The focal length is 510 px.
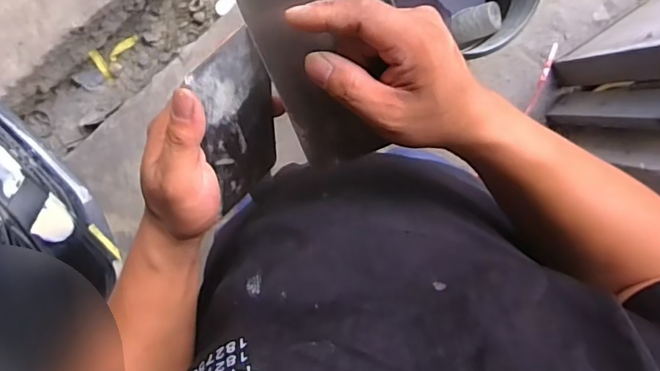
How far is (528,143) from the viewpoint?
330mm

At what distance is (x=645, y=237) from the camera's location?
0.349 metres

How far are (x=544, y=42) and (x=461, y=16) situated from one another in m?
0.432

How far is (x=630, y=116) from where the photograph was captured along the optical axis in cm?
107.8

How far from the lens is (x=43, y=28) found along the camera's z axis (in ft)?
4.194

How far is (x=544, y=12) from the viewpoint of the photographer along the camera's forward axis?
1398 millimetres

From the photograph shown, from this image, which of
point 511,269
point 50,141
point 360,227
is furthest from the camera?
point 50,141

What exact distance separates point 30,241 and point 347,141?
687mm

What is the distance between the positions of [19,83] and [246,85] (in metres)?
1.250

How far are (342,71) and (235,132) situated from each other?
0.302 ft

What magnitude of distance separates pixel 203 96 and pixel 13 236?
629 millimetres

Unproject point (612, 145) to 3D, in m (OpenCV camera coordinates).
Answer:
(0.623, -0.089, 1.163)

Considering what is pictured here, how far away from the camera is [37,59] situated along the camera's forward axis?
4.283ft

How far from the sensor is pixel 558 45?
1.392 m

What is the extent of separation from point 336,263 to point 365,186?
0.289ft

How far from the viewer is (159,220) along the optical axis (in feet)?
1.070

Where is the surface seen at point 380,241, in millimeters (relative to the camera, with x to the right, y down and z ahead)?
(32, 36, 328)

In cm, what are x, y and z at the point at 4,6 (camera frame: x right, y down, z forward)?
(-84.6, -46.4, 127.1)

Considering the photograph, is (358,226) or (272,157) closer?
(358,226)

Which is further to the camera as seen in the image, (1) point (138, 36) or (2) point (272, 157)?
(1) point (138, 36)

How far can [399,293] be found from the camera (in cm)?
29.9

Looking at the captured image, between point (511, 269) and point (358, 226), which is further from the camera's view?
point (358, 226)

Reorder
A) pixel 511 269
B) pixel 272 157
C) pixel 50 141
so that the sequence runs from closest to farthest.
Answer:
pixel 511 269 < pixel 272 157 < pixel 50 141
